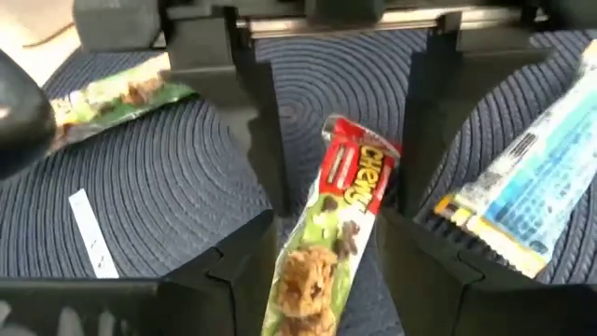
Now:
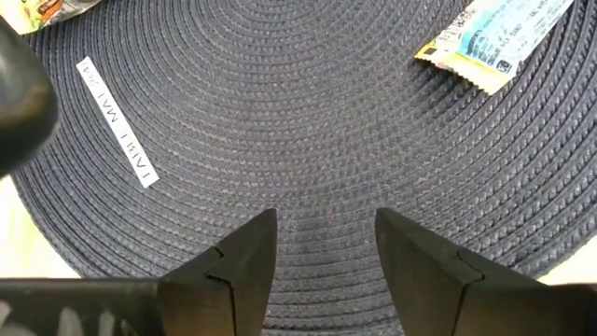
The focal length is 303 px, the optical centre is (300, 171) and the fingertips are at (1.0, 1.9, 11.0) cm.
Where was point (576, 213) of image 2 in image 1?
out of view
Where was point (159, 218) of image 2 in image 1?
out of view
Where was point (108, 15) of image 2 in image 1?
[111, 145]
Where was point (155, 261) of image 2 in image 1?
out of view
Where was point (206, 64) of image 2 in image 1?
[207, 205]
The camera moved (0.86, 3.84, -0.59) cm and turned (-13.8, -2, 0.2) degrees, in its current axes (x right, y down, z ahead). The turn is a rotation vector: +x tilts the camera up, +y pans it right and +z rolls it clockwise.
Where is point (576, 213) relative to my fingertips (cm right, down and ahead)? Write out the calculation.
In image 1: out of view, so can't triangulate
Estimated depth ≈ 11.9 cm
Right of the camera ≈ 11.0 cm
Down from the camera ≈ 1.7 cm
From the fingertips = (right, down, depth) - fingertips = (11.0, 1.7, 11.9) - (1.0, 1.9, 11.0) = (10.0, -0.2, 0.9) cm
If I closed now, would that point be between the fingertips? no
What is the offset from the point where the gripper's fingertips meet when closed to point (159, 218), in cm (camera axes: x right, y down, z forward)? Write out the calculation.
In image 1: out of view, so can't triangulate
Estimated depth ≈ 14.9 cm
Right of the camera = (x - centre x) · depth / focal length = (159 - 300) · 14.9 / 303 = -6.9 cm
Down from the camera = (y - centre y) · depth / focal length = (218 - 171) · 14.9 / 303 = 2.3 cm
From the fingertips = (right, down, depth) - fingertips = (-6.9, 2.3, 14.9) - (1.0, 1.9, 11.0) = (-7.9, 0.4, 3.9) cm
If I closed now, would that point be between the fingertips? no
